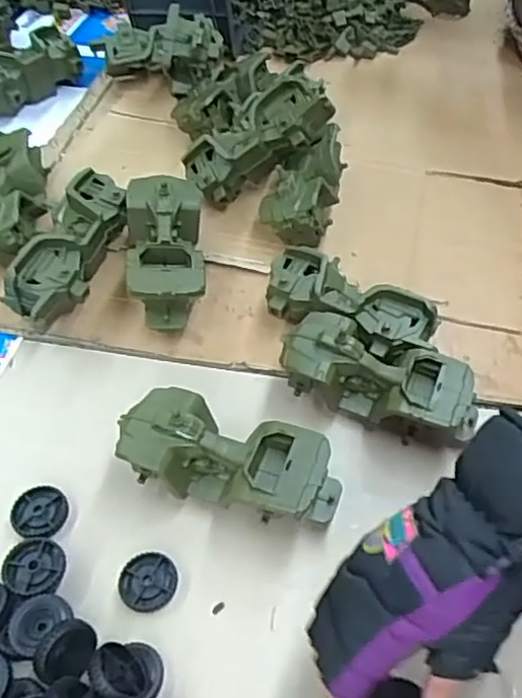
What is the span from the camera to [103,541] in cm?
55.3

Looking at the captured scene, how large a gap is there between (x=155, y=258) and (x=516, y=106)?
0.66 meters

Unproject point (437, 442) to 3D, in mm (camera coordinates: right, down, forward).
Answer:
(167, 88, 604)

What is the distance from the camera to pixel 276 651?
508 mm

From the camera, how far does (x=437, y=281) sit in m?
0.74

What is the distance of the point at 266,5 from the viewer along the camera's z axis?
1.09 meters

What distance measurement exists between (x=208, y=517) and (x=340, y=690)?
0.732 ft

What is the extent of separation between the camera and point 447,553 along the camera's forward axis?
1.154 feet

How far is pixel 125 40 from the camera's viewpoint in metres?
0.96

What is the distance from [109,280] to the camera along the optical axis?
739 mm

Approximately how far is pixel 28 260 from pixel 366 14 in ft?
2.47

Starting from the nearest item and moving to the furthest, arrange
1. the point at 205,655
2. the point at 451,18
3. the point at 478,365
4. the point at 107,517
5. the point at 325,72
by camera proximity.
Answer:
the point at 205,655
the point at 107,517
the point at 478,365
the point at 325,72
the point at 451,18

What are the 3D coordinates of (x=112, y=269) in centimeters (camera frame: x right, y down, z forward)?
(-16.7, -9.1, 74.8)

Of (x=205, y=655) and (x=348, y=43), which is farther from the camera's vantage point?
(x=348, y=43)

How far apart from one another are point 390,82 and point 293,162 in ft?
1.10

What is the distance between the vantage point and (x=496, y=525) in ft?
1.14

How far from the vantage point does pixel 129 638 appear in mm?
503

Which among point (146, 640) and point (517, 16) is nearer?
point (146, 640)

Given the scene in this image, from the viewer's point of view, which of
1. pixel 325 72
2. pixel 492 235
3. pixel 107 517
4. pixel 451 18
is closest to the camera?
pixel 107 517

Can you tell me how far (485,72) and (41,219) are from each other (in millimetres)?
761

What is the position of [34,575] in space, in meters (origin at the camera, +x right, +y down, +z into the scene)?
(-0.173, 0.174, 0.521)

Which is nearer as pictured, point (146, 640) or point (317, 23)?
point (146, 640)

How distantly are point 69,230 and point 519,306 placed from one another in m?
0.50
